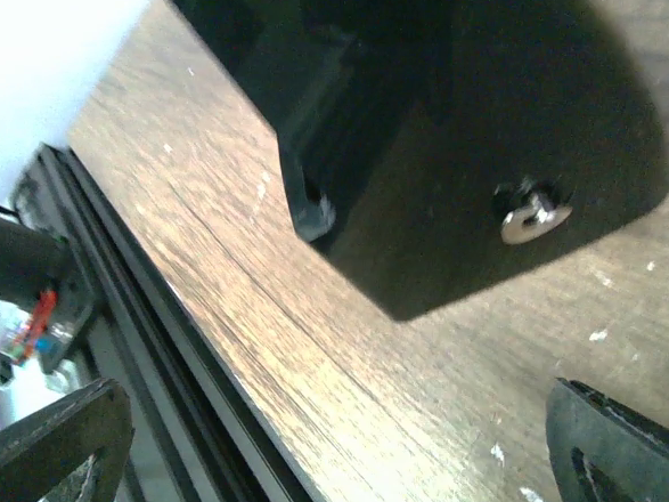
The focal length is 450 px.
### From the camera's point of view, which is nearer: the silver screw at x=528, y=213 or the surface at x=112, y=337? Reply in plain English.
The silver screw at x=528, y=213 is closer.

### camera to the surface at x=33, y=294 distance pls
(Unit: inches) Round it. Reply in plain English.
Close to 14in.

### Along the viewing direction, how far away is the surface at x=296, y=15, in inches? Round it. Reply in plain English.
Depth: 3in.

### Can you see whether the surface at x=478, y=398 or the surface at x=530, y=66 is farther from the camera? Reply in plain English.
The surface at x=478, y=398 is the more distant one.

### Which one is deeper in the image, the surface at x=655, y=233 or the surface at x=552, y=431? Reply in plain English.
The surface at x=655, y=233 sits farther back.

